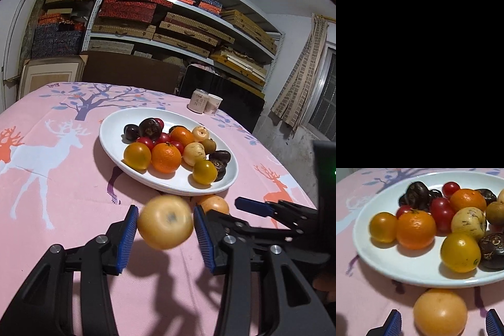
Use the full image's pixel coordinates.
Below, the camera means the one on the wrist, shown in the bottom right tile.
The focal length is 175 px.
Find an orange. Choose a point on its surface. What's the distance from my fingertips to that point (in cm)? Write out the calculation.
Where the fingertips would meet: at (446, 316), depth ≈ 12.9 cm
Orange: at (440, 314), depth ≈ 12.3 cm
Ahead = object depth - fingertip depth = 12.3 - 12.9 = -0.6 cm
Right of the fingertips ≈ -0.4 cm
Down from the fingertips ≈ -0.4 cm
Distance = √(ahead² + right² + down²) = √((-0.6)² + (-0.4)² + (-0.4)²) = 0.8 cm
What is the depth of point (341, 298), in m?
0.17
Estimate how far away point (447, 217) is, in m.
0.20
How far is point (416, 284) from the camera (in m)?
0.13
